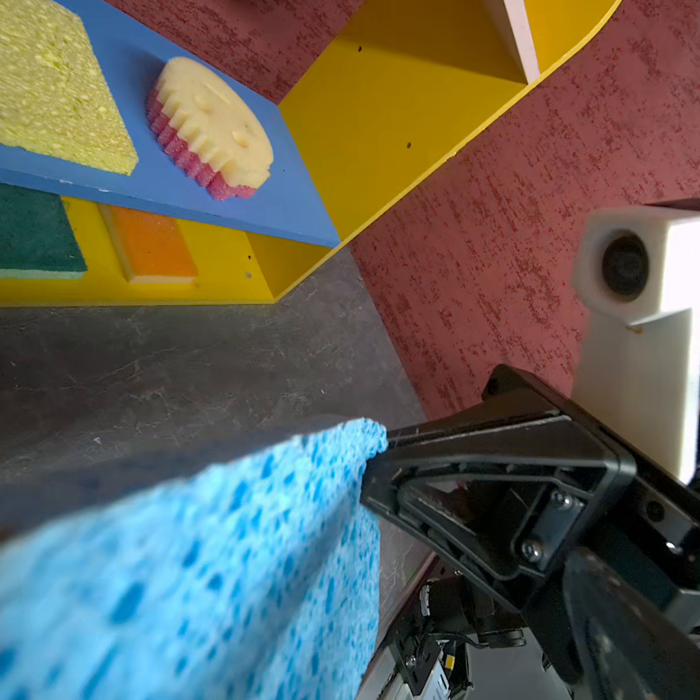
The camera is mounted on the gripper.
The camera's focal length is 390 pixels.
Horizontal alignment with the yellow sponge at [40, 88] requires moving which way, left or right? left
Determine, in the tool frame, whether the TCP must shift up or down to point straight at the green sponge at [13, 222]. up
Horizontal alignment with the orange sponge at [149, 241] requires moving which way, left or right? left
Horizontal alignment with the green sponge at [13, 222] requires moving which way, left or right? left
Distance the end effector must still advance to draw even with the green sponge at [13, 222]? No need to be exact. 26 centimeters
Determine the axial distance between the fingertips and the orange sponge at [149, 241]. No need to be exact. 35 centimeters
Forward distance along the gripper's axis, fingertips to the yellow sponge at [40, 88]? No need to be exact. 21 centimeters
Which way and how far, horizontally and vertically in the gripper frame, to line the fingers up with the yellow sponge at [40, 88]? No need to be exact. 19 centimeters to the left / 11 centimeters up
